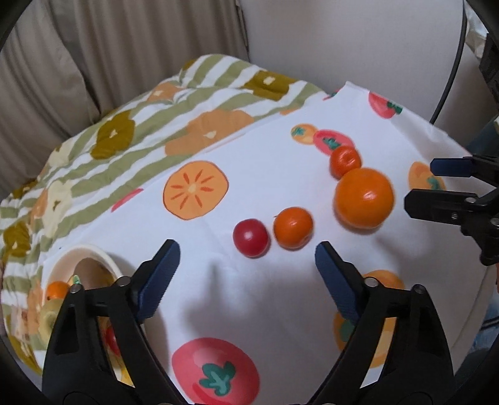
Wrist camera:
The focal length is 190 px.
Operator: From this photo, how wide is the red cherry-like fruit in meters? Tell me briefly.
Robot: About 0.030 meters, judging by the image.
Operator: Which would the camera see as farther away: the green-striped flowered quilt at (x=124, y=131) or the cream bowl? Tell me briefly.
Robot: I think the green-striped flowered quilt.
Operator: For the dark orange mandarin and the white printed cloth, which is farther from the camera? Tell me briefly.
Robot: Looks like the white printed cloth.
